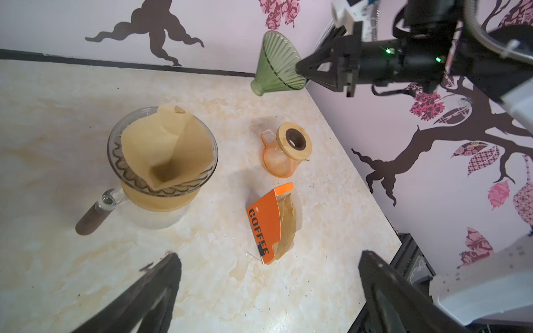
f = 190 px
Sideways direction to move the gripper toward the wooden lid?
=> right
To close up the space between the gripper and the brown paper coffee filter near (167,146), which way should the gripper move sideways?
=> left
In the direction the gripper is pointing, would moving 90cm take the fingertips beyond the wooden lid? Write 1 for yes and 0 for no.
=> 1
